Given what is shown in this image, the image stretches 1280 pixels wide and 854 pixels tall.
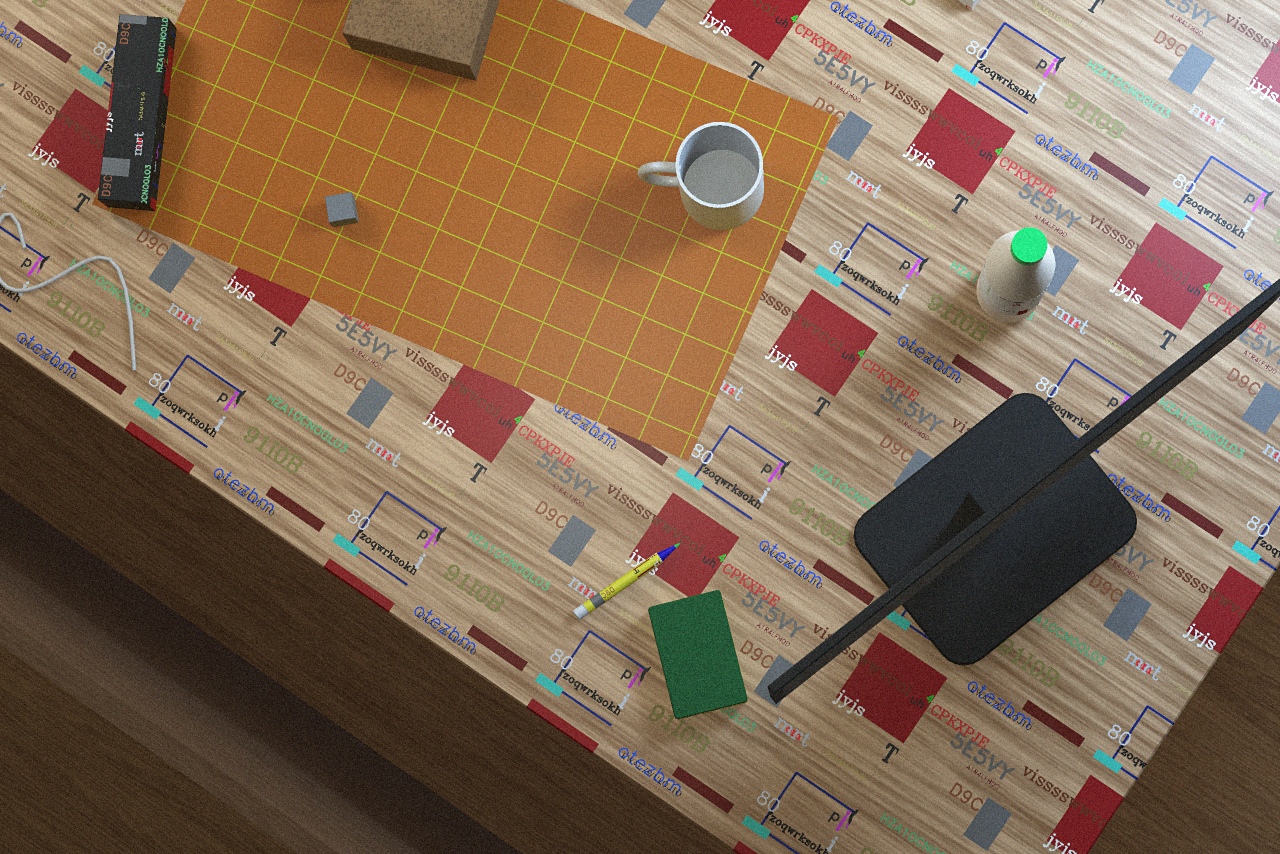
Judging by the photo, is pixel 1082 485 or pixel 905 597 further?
pixel 1082 485

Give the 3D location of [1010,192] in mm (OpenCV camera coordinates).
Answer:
(344, -217, 2653)

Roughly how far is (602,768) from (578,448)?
907 mm

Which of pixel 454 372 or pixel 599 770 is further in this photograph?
pixel 599 770

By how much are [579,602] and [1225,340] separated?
0.670 m

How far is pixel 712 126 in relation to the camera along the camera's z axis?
256.8 cm

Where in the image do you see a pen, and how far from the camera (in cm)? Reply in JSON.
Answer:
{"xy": [623, 582], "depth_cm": 261.7}

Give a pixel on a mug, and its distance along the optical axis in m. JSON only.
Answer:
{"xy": [714, 175], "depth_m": 2.664}

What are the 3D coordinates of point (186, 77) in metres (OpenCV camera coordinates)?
(-0.429, -0.331, 2.706)

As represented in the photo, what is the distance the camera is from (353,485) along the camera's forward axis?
265.2 cm

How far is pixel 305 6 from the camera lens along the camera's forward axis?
8.886ft

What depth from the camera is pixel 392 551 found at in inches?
104.04

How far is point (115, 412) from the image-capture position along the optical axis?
2.672 metres

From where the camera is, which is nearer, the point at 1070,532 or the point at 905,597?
the point at 905,597

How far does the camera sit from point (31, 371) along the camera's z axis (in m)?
3.558

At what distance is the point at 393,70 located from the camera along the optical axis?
8.847 feet

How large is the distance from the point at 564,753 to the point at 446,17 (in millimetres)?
1137

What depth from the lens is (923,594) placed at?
8.538 ft

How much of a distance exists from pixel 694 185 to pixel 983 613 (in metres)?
0.478
